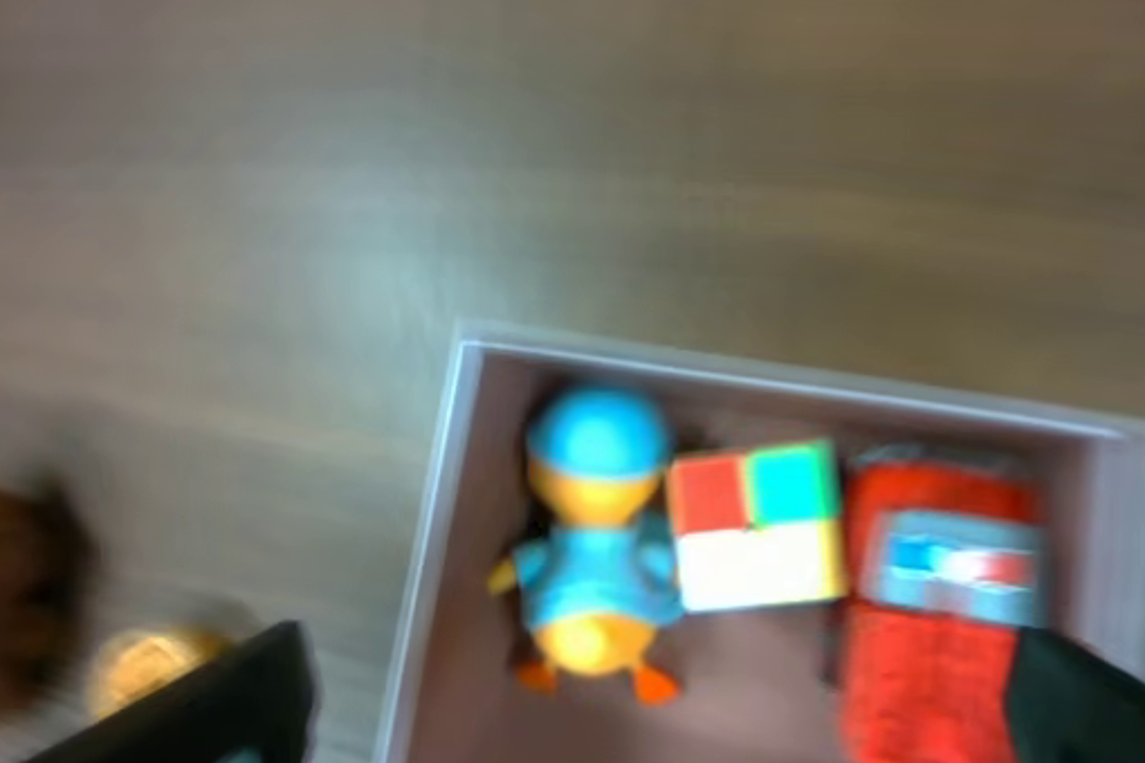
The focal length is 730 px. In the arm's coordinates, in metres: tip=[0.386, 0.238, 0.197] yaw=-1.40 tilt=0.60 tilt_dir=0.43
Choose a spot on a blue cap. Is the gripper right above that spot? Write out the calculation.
Blue cap: pixel (600, 431)
Going straight down, the gripper lands at: (748, 564)
Error right in the image ≈ -0.054 m
Error up in the image ≈ 0.046 m
Image right, in the arm's axes = (cos(yaw), sin(yaw)) = (cos(-1.40), sin(-1.40)) = (0.170, -0.985)
Image up, in the arm's axes = (-sin(yaw), cos(yaw)) = (0.985, 0.170)
Move = error right × image right + error up × image up = -0.054 × (0.170, -0.985) + 0.046 × (0.985, 0.170) = (0.036, 0.061) m
Goal = tip + move = (0.386, 0.238) + (0.036, 0.061) = (0.422, 0.299) m
Length of the move = √(0.036² + 0.061²) = 0.071 m
Lined up (within 0.02 m)? 0.071 ≥ 0.02, so no
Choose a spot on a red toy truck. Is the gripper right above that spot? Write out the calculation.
Red toy truck: pixel (946, 541)
Going straight down, the gripper lands at: (748, 564)
Error right in the image ≈ 0.060 m
Error up in the image ≈ 0.009 m
Image right, in the arm's axes = (cos(yaw), sin(yaw)) = (cos(-1.40), sin(-1.40)) = (0.170, -0.985)
Image up, in the arm's axes = (-sin(yaw), cos(yaw)) = (0.985, 0.170)
Move = error right × image right + error up × image up = 0.060 × (0.170, -0.985) + 0.009 × (0.985, 0.170) = (0.019, -0.058) m
Goal = tip + move = (0.386, 0.238) + (0.019, -0.058) = (0.405, 0.180) m
Length of the move = √(0.019² + (-0.058)²) = 0.061 m
Lined up (within 0.02 m)? 0.061 ≥ 0.02, so no
